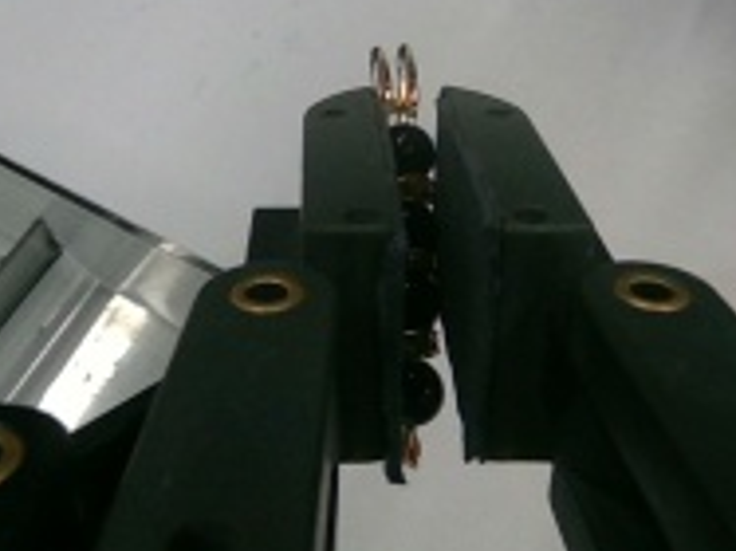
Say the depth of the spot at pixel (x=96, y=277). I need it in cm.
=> around 20.9 cm
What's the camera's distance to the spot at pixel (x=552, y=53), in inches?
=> around 9.8 in
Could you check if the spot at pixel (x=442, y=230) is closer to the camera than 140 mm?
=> yes
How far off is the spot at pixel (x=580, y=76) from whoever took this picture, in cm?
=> around 24.5 cm
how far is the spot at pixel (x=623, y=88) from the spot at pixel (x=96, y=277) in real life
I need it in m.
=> around 0.154 m
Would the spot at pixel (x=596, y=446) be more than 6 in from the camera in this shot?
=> no
